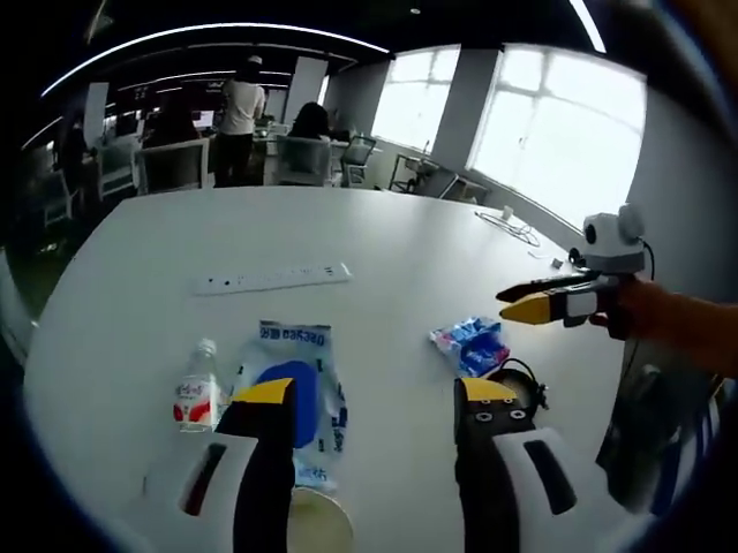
The depth at the point at column 217, row 112 is 206.5 cm.
When the point at column 305, row 70 and the large white table at column 382, row 235 are compared by camera distance, the farther is the point at column 305, row 70.
The point at column 412, row 348 is at a depth of 35.9 cm.
The distance of the blue packet at column 469, row 345 from the point at column 217, row 112 is about 349.2 cm.
